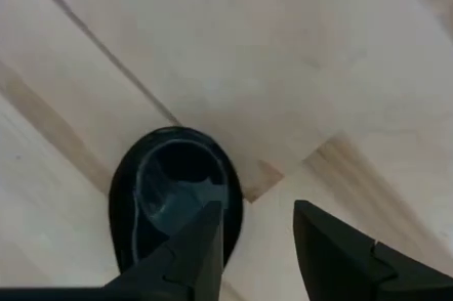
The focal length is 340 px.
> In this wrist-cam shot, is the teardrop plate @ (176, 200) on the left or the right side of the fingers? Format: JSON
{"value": "left"}
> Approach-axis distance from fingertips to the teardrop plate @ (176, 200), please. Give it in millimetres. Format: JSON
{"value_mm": 19}
